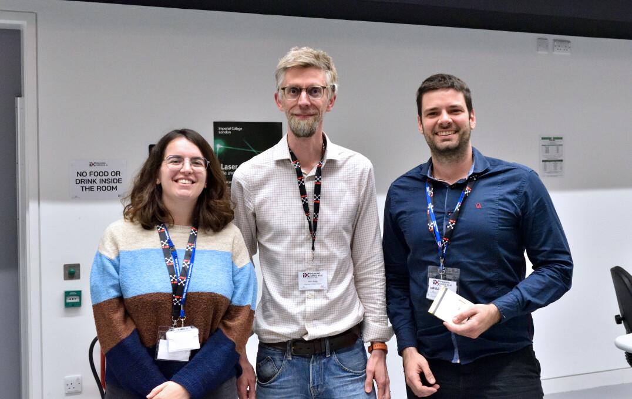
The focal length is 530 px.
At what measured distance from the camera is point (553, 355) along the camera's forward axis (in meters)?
4.11

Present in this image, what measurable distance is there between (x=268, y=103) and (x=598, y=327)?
3.17 m

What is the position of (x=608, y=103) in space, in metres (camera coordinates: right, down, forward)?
(2.37, -0.78, 4.29)

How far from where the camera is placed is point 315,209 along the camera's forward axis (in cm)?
188

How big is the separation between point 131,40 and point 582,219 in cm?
358

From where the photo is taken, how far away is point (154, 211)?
1.69 meters

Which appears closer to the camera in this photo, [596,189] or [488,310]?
[488,310]

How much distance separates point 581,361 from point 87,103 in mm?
4073

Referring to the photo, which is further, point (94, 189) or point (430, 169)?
point (94, 189)

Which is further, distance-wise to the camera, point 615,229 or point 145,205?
point 615,229

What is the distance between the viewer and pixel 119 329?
1.55 m

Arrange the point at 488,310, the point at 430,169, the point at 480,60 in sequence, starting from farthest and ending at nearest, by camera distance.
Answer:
the point at 480,60 → the point at 430,169 → the point at 488,310

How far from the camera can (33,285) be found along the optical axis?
10.0ft

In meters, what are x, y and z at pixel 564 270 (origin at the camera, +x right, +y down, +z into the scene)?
(0.84, 0.24, 1.78)

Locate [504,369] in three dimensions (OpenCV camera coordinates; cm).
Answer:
(63, 57, 178)

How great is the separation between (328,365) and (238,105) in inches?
81.7

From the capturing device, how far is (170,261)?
5.31 ft

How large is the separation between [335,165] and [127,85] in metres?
1.85

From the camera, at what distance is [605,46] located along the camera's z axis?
168 inches

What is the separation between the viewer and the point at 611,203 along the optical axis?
430 cm

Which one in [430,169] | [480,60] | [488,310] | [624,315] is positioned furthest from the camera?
[480,60]

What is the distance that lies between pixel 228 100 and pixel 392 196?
174 centimetres

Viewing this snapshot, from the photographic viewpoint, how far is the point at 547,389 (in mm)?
4070
